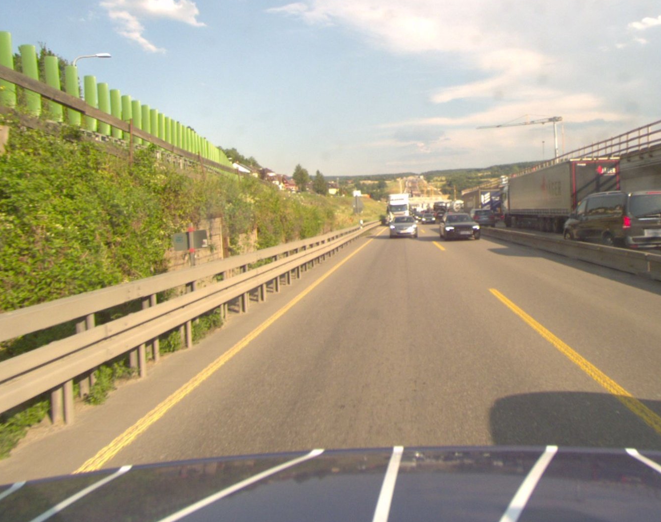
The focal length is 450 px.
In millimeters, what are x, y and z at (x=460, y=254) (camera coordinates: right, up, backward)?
(4984, 262, -16564)

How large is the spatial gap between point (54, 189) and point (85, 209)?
48 centimetres

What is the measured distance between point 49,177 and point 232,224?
228 inches

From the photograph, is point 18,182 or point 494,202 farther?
point 494,202

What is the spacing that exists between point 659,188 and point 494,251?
17.2 metres

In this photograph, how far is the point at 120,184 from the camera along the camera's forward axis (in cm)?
734

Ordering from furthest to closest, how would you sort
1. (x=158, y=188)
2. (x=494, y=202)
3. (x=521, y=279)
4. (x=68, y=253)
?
(x=494, y=202)
(x=521, y=279)
(x=158, y=188)
(x=68, y=253)

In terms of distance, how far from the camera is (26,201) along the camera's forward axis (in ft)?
16.5

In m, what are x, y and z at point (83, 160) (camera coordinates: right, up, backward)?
(-3.12, 1.33, -6.38)

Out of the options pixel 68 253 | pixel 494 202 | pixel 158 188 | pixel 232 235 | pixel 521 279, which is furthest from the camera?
pixel 494 202

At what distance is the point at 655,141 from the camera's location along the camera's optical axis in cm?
2375

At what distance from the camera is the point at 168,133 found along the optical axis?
1551cm

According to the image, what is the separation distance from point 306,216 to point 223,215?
11383mm

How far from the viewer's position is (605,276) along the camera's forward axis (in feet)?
31.9

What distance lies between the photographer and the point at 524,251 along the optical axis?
641 inches

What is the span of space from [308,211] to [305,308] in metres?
14.9

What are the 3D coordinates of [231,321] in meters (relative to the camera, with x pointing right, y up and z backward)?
(-1.52, -0.96, -7.85)

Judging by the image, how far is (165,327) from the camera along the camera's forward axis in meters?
5.23

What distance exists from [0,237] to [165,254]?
12.1 ft

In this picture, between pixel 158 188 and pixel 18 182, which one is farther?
pixel 158 188

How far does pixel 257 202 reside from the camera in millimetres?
12854

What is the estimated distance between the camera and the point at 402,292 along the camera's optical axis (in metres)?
9.56
